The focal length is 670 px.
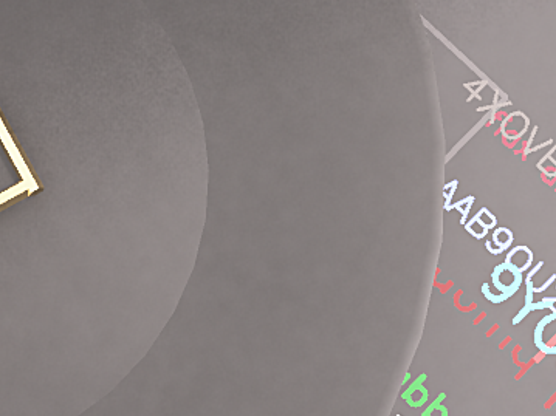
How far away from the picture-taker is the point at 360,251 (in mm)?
158

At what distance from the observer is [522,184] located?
18.5cm

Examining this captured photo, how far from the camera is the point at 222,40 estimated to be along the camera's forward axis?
0.175 metres

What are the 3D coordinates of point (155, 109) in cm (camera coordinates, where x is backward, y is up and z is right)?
(-17.4, 2.5, -3.2)

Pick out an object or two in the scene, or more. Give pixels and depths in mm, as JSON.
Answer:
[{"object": "plate", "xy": [89, 310], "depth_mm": 162}]

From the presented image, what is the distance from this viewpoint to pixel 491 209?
183 millimetres

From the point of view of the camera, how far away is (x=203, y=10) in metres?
0.176

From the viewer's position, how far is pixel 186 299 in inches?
6.50

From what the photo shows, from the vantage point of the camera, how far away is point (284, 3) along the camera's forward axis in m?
0.171

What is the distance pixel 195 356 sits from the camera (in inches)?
6.30

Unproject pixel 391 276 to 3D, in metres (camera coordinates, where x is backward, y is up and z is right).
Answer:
(-0.154, -0.016, 0.025)
